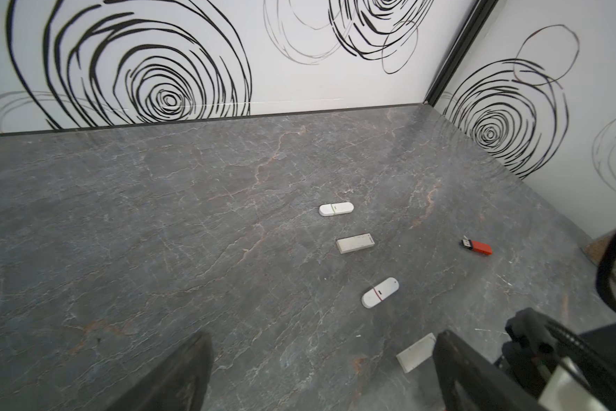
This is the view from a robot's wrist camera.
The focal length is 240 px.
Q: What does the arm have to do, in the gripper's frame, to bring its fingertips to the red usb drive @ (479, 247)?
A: Right 10.6 in; down 5.9 in; forward 10.5 in.
